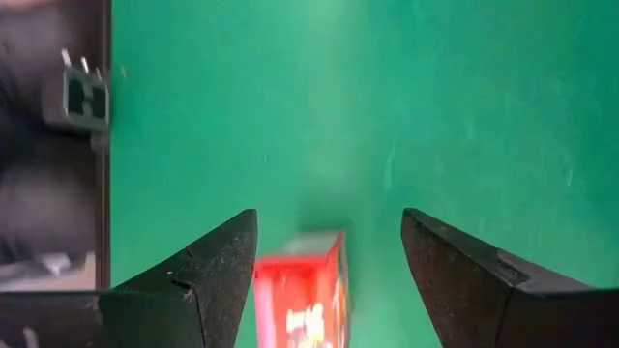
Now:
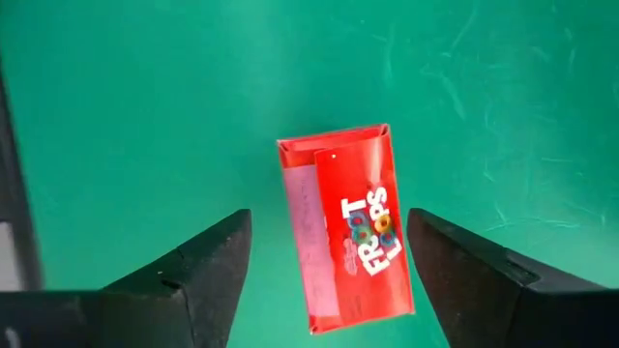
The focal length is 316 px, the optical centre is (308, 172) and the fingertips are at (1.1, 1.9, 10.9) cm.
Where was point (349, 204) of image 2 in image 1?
[293, 316]
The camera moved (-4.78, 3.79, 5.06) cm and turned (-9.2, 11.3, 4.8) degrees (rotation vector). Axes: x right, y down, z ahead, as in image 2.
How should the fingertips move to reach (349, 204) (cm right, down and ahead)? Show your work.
In image 1: (293, 316)
Lens distortion: small
With the camera's turn undone = (293, 316) rotated by (9.2, -11.3, -4.8) degrees = (242, 264)
Disparity in x = 242 - 349 = -107 px
Pixels from centre = 242 - 308 = -66 px
Depth = (focal length × move right - pixels from centre × move ahead) / disparity = (316 × (-4.78) - (-66) × 5.06) / (-107) = (-1510.48 - (-333.96)) / (-107) = -1176.52 / (-107) = 11.0 cm
Right of the camera = (x - centre x) × depth / focal length = (349 - 308) × 11.0 / 316 = 1.4 cm
Down from the camera = (y - centre y) × depth / focal length = (204 - 172) × 11.0 / 316 = 1.1 cm
From the fingertips = (right, down, depth) - fingertips = (1.4, 1.1, 11.0) - (1.1, 1.9, 10.9) = (0.3, -0.8, 0.1) cm
If I closed now, would that point be between the fingertips? yes
